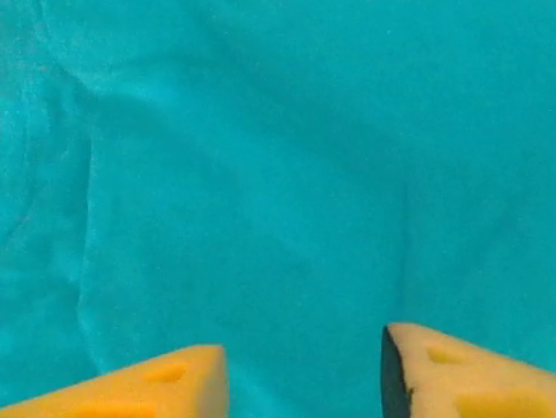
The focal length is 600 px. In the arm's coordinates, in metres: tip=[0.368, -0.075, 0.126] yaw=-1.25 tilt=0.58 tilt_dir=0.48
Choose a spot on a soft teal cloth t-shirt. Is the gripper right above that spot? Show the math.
Soft teal cloth t-shirt: at (269, 169)
Where the gripper would land: (341, 279)
Gap right in the picture: about -0.024 m
Gap up in the picture: about 0.038 m
Picture right, in the arm's axes = (cos(yaw), sin(yaw)) = (cos(-1.25), sin(-1.25)) = (0.315, -0.949)
Picture up, in the arm's axes = (-sin(yaw), cos(yaw)) = (0.949, 0.315)
Move = gap right * picture right + gap up * picture up = -0.024 * (0.315, -0.949) + 0.038 * (0.949, 0.315) = (0.029, 0.035) m
Goal = tip + move = (0.368, -0.075) + (0.029, 0.035) = (0.397, -0.040) m
Distance to move = sqrt(0.029^2 + 0.035^2) = 0.045 m
Lined up (within 0.02 m)? 0.045 >= 0.02, so no
